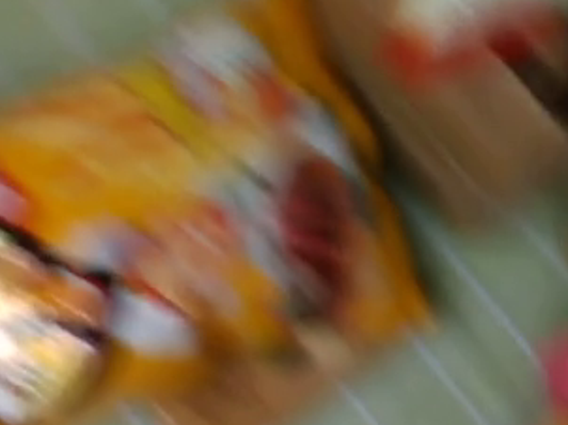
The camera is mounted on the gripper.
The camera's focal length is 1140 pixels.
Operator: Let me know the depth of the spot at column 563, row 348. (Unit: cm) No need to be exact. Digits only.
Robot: 52
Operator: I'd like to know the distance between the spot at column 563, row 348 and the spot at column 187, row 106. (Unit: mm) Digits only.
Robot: 208
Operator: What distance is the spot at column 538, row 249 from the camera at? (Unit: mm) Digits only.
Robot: 543
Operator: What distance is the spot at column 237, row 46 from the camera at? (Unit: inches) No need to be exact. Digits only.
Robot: 19
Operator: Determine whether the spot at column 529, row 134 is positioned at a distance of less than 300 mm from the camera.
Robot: nope
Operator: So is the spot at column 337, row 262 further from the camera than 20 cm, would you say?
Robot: yep
